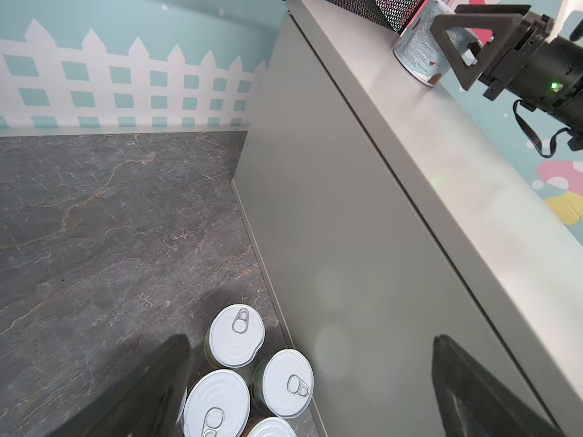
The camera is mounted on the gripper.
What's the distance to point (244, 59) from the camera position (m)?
0.535
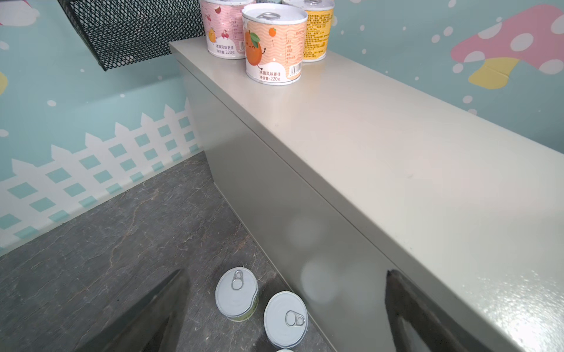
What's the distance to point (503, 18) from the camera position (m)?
0.432
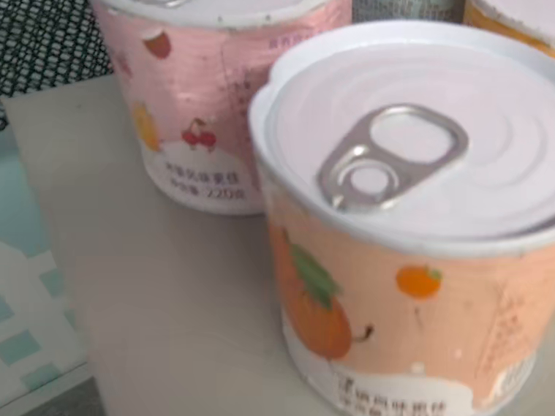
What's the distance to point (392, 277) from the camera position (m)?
0.080
